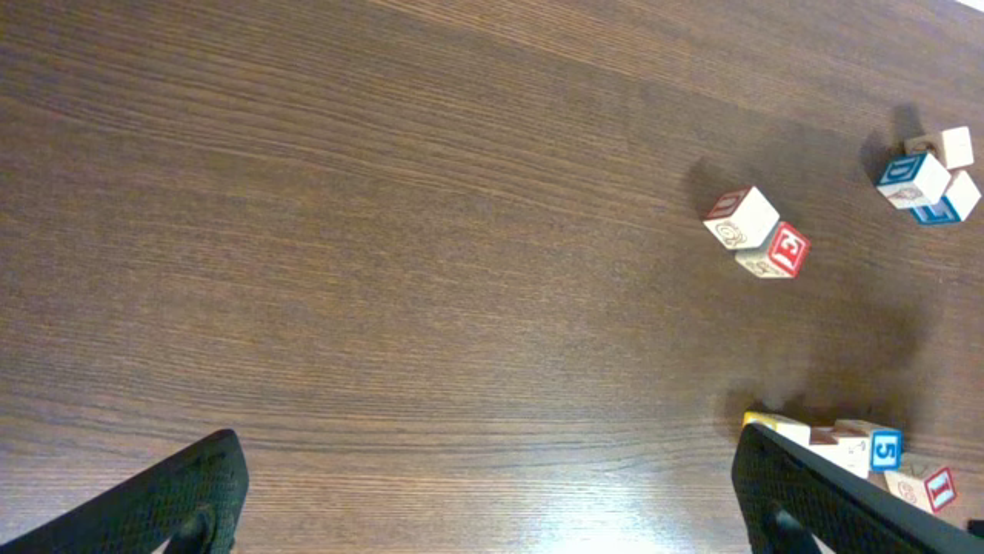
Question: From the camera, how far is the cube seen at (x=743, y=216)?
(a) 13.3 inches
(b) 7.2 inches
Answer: a

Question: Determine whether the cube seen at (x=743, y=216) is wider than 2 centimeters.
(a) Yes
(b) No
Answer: a

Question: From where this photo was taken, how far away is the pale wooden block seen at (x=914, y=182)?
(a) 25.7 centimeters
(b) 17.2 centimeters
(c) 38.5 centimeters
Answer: c

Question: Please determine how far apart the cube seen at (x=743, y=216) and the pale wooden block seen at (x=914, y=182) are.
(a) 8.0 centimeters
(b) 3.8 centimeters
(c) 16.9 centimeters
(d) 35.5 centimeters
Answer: c

